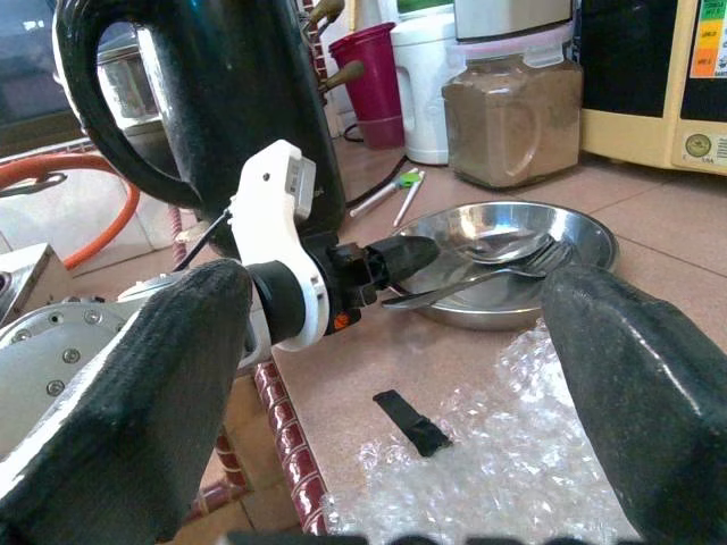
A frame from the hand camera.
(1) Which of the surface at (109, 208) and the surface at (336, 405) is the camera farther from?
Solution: The surface at (109, 208).
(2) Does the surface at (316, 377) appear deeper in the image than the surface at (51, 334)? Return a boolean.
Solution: True
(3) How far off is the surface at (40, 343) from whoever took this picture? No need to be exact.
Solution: 167 millimeters.
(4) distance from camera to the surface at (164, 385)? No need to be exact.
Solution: 62 millimeters.
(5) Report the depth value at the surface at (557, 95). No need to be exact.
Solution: 429 millimeters.
